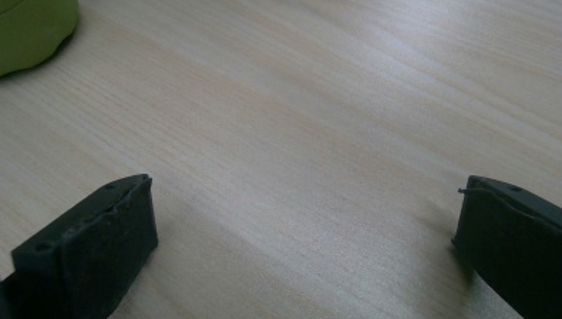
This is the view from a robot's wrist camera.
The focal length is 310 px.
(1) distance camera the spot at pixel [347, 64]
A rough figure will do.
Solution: 13 cm
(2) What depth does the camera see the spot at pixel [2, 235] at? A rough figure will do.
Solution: 10 cm
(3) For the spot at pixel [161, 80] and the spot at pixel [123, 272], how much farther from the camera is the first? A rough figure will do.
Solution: 6 cm
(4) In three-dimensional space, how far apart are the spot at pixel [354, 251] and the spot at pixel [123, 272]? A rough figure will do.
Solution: 7 cm
